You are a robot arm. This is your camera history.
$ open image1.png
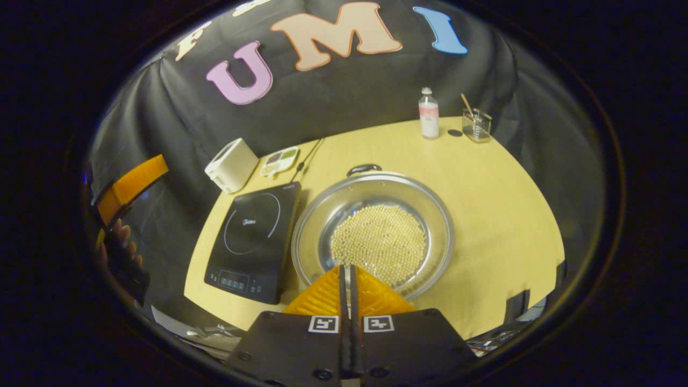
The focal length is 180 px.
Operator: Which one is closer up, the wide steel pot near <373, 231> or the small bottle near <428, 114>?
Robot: The wide steel pot
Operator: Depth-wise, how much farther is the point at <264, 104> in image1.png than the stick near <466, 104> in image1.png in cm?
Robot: 14.7 cm
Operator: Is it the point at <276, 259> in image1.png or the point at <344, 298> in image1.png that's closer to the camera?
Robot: The point at <344, 298> in image1.png
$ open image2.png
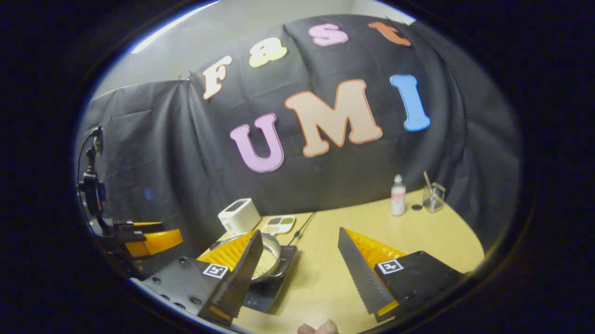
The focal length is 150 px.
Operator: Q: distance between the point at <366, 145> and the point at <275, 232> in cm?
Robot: 61.0 cm
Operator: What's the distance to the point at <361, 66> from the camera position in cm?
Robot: 49.1 cm
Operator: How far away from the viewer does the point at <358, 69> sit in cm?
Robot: 50.2 cm
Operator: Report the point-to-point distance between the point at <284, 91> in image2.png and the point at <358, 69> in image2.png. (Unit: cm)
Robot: 38.4 cm
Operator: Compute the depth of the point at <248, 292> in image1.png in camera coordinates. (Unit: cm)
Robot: 24.8 cm
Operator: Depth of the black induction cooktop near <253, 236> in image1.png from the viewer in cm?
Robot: 34.2 cm
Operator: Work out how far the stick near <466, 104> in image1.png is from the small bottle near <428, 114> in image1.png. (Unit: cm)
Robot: 18.0 cm
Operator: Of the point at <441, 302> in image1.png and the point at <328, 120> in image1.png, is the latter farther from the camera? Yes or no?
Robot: Yes
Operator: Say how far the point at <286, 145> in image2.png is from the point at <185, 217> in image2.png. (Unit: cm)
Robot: 79.7 cm
